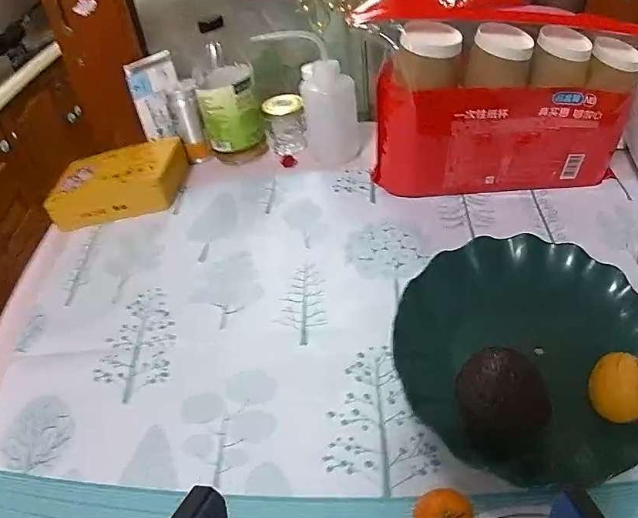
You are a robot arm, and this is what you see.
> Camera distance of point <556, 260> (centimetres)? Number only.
40.3
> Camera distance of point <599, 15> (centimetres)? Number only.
50.2
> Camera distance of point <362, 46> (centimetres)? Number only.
61.7
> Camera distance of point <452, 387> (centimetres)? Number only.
33.6
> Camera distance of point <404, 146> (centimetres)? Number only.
45.9
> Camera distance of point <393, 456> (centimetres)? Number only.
31.5
